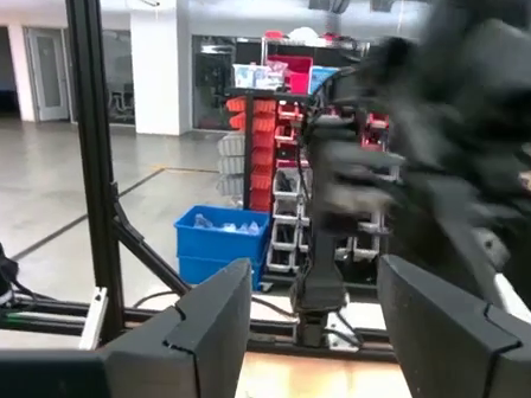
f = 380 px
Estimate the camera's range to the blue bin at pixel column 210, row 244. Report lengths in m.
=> 2.31
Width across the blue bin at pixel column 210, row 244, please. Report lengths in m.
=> 0.54
